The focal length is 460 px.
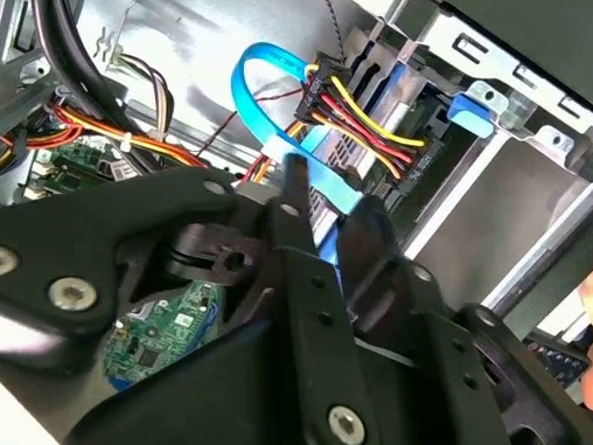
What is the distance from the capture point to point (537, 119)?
0.173 meters

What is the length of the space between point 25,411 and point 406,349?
7.2 cm

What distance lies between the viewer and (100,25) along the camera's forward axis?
231 mm

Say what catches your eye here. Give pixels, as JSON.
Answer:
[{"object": "blue cable", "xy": [266, 51]}]

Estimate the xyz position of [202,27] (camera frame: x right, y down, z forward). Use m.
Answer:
(-0.059, -0.122, 0.290)

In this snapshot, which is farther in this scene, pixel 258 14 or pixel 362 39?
pixel 258 14

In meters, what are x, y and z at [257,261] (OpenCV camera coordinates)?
(-0.009, 0.009, 0.110)

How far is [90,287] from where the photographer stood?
6.9 cm

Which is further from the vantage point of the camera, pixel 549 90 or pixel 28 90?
pixel 28 90

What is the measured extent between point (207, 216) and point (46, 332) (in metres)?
0.051

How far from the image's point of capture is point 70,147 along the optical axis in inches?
11.99

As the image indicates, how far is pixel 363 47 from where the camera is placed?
0.260 metres

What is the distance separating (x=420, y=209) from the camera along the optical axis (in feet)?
0.633

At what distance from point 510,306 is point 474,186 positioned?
101mm

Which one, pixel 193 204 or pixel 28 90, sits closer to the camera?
pixel 193 204

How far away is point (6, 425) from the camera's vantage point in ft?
0.205

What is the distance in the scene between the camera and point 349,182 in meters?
0.177

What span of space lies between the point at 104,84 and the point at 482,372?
0.193 meters
